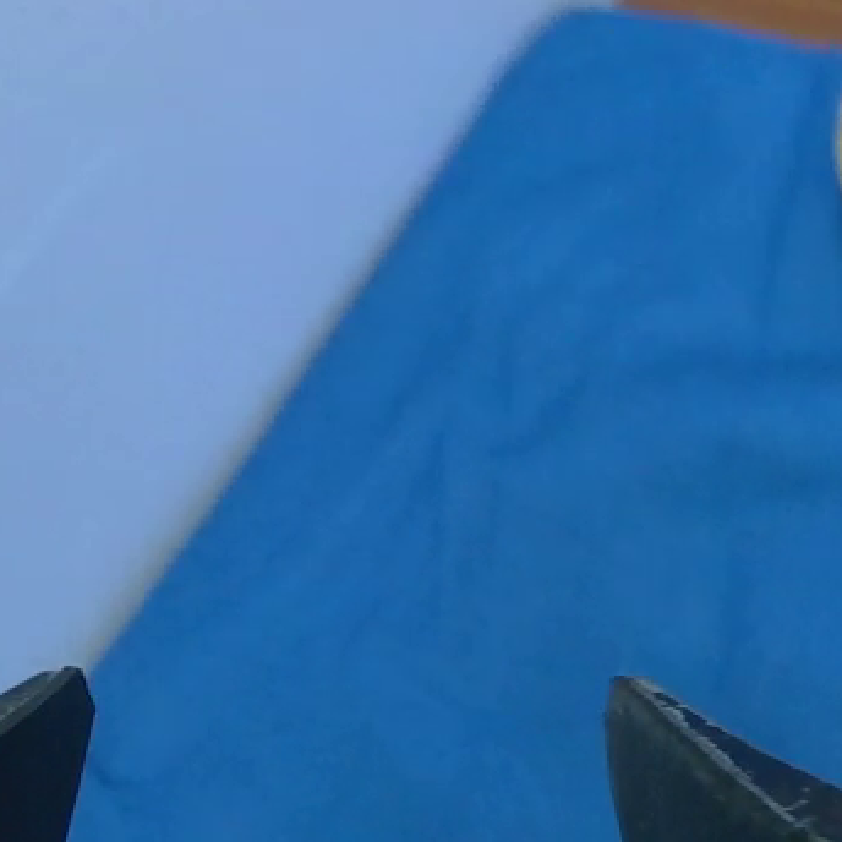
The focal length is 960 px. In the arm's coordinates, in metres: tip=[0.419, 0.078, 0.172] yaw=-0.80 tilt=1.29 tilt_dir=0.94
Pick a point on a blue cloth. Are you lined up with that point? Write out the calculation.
Blue cloth: pixel (632, 417)
Spot straight below the gripper: (629, 815)
Gap right in the image: about 0.014 m
Gap up in the image: about 0.125 m
Image right, in the arm's axes = (cos(yaw), sin(yaw)) = (cos(-0.80), sin(-0.80)) = (0.697, -0.717)
Image up, in the arm's axes = (-sin(yaw), cos(yaw)) = (0.717, 0.697)
Move = gap right * image right + gap up * image up = 0.014 * (0.697, -0.717) + 0.125 * (0.717, 0.697) = (0.099, 0.077) m
New position = tip + move = (0.419, 0.078) + (0.099, 0.077) = (0.518, 0.155) m
Length of the move = sqrt(0.099^2 + 0.077^2) = 0.125 m
Lined up (within 0.02 m)? 0.125 >= 0.02, so no
